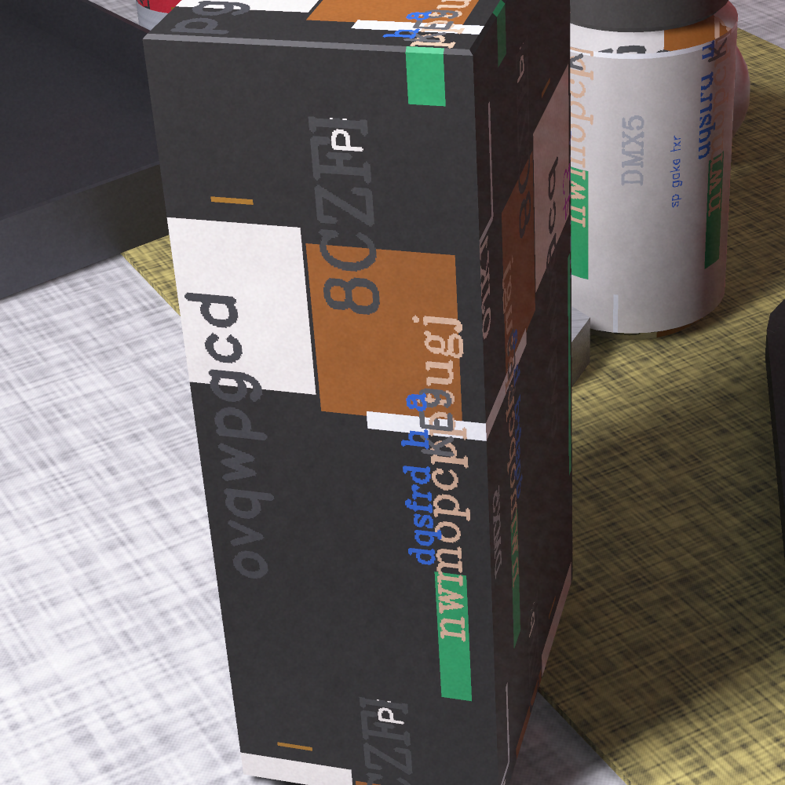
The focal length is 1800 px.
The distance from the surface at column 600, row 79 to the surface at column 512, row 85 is 8 inches.
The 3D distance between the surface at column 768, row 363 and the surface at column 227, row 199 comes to 11 inches.
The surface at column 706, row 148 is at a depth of 22 inches.
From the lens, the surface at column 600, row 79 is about 21 inches away.
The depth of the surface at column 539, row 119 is 15 inches.
